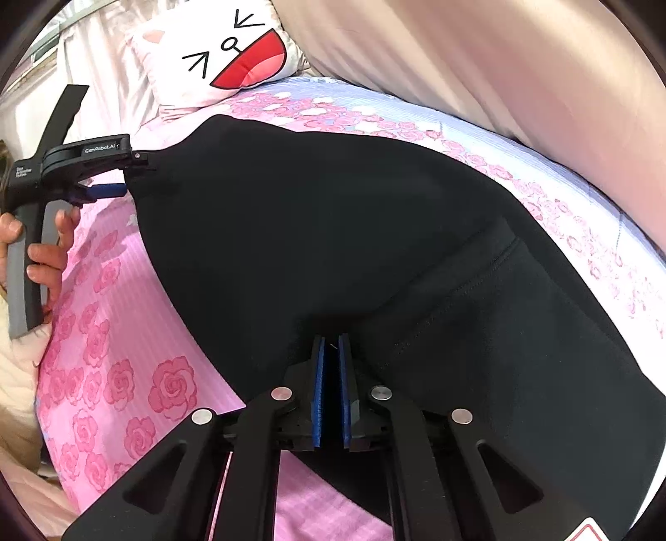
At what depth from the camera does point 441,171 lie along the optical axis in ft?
0.585

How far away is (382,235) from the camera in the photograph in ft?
0.514

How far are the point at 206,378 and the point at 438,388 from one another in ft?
0.405

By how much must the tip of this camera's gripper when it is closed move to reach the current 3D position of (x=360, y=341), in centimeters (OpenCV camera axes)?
(1.2, -0.6, -0.4)

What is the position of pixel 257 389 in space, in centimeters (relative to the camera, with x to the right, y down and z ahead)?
(-3.9, 5.5, 11.7)

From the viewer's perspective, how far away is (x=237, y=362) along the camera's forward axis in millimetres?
125

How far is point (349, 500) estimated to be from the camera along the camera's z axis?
8.9cm

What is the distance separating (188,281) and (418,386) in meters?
0.152

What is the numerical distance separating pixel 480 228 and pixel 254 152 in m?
0.208

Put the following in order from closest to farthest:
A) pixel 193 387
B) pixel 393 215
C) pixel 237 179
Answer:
pixel 193 387 < pixel 393 215 < pixel 237 179

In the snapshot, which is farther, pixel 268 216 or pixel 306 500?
pixel 268 216

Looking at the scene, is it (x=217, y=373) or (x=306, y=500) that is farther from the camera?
(x=217, y=373)

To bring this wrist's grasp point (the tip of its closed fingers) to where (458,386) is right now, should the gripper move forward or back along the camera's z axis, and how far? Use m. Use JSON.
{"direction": "back", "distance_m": 0.021}

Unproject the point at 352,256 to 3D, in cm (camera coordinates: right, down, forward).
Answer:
(1.0, -1.4, 15.1)

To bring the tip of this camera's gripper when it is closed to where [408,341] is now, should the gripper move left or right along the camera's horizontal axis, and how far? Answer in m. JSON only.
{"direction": "right", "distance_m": 0.036}

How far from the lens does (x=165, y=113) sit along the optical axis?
40.9cm

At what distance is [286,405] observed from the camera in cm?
7.0

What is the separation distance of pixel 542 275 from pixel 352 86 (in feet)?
1.625

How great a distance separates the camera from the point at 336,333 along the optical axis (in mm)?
129

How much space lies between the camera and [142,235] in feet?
0.584

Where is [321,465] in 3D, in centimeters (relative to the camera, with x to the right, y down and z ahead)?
(-0.6, 8.4, 9.4)

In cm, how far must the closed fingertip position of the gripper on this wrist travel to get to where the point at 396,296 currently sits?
4.3

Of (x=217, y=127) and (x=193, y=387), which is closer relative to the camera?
(x=193, y=387)

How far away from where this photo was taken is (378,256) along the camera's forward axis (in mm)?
150

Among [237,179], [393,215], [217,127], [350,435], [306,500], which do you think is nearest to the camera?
[350,435]

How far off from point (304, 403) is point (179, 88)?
64.0 cm

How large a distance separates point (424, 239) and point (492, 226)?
0.054 metres
